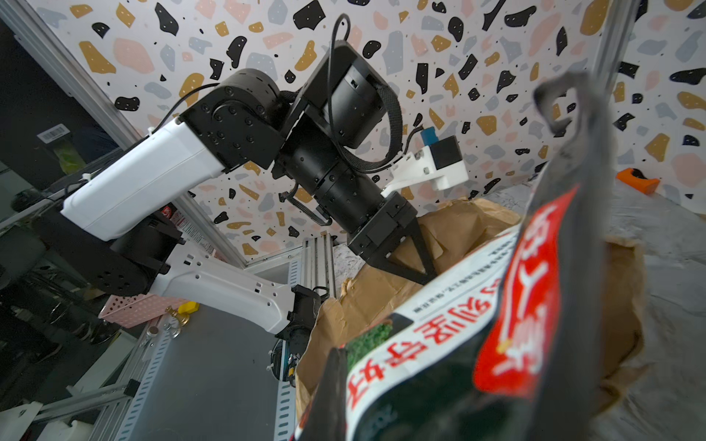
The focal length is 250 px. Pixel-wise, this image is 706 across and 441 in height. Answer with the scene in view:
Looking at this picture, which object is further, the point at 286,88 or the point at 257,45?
the point at 286,88

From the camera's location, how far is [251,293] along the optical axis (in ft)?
1.258

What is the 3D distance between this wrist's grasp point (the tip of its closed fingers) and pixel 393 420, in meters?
0.038

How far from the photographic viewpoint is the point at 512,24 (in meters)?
0.487

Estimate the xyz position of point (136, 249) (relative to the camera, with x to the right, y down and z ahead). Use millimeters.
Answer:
(-253, 34, 296)

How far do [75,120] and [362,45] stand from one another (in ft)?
2.209

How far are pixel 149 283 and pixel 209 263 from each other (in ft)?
0.228

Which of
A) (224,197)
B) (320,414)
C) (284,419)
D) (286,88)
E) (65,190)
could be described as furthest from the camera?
(224,197)

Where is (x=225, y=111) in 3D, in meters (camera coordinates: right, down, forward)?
(-0.094, -0.077, 0.190)

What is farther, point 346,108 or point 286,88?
point 286,88

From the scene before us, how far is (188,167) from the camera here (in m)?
0.224

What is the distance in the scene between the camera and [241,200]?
0.657 m

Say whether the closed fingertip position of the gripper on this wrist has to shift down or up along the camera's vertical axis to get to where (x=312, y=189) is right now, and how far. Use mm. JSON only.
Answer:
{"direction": "up", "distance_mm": 78}

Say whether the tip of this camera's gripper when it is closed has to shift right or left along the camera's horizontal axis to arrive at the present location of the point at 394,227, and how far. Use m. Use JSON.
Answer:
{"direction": "right", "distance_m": 0.042}

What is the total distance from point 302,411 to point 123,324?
2.703 ft

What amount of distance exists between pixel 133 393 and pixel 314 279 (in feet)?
1.569

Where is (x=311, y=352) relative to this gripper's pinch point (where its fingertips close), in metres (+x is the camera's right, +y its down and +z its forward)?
(-0.034, 0.063, 0.130)

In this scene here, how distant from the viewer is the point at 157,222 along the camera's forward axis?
1.070 feet

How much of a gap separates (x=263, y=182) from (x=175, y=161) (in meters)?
0.420

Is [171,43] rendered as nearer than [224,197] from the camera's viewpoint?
Yes

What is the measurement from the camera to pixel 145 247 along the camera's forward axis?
30.5 cm

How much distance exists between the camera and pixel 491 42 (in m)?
0.504

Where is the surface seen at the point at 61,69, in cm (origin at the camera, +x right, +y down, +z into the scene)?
(-50.3, -24.6, 43.3)

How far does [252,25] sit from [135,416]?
31.06 inches

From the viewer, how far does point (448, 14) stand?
47.4 cm

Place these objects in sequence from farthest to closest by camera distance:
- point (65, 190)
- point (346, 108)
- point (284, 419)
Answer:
point (284, 419), point (65, 190), point (346, 108)

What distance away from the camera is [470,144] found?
0.625m
